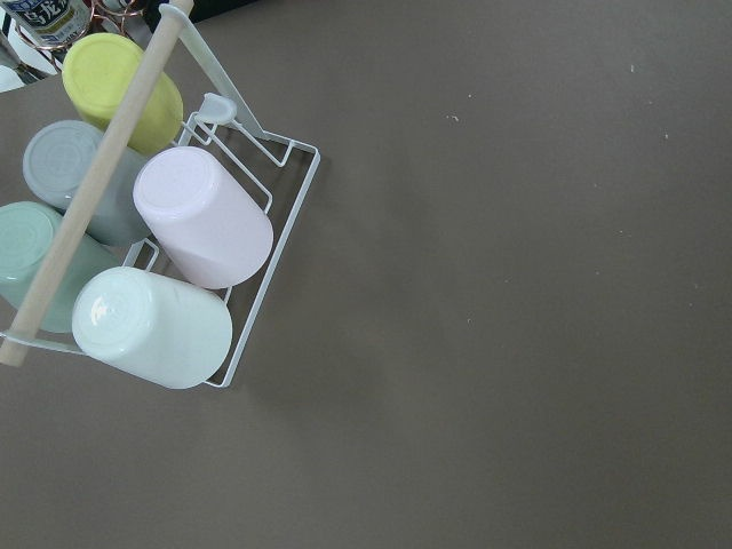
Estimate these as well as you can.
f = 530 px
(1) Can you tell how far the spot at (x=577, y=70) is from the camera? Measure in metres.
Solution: 0.487 metres
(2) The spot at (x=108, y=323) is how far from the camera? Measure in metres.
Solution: 0.306 metres
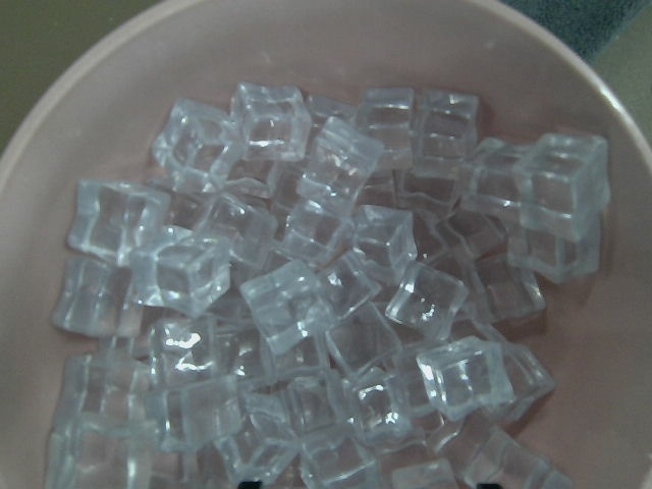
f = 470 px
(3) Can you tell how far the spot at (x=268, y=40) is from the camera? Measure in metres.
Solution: 0.153 metres
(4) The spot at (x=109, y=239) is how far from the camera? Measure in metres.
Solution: 0.155 metres
